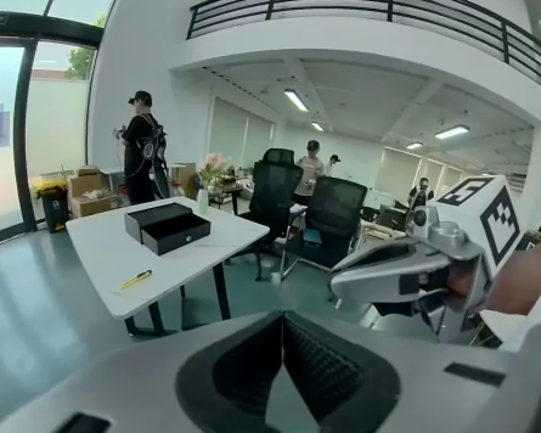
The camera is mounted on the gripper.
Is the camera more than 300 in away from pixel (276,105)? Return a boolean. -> false
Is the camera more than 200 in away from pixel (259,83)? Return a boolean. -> false
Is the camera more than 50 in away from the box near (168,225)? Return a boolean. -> false
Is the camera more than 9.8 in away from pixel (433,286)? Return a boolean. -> false
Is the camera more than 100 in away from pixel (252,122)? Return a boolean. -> true
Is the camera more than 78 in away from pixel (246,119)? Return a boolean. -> true
